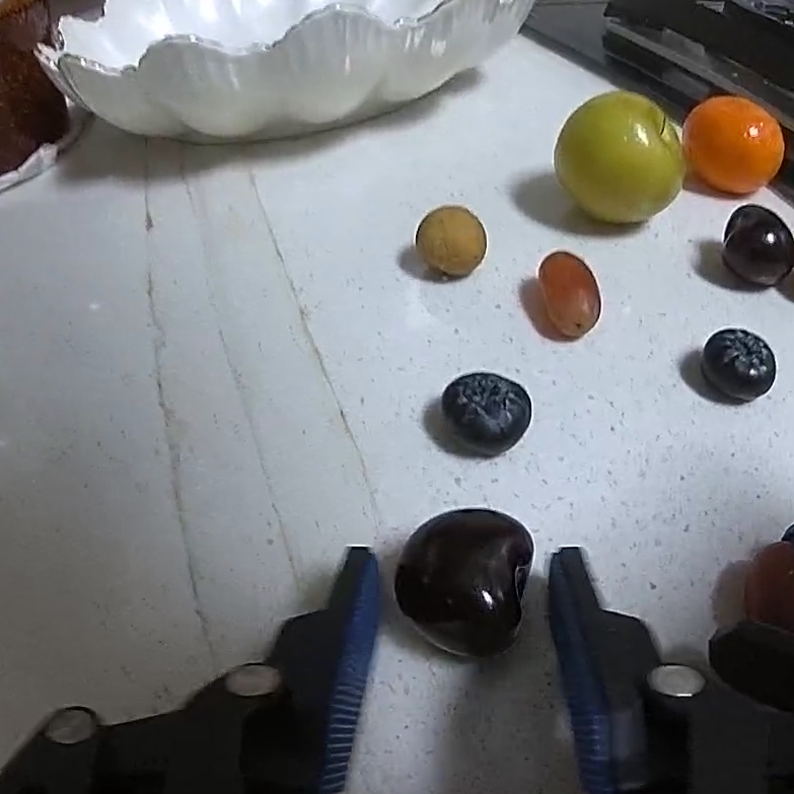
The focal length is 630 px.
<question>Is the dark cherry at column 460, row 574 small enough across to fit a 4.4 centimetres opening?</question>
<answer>Yes</answer>
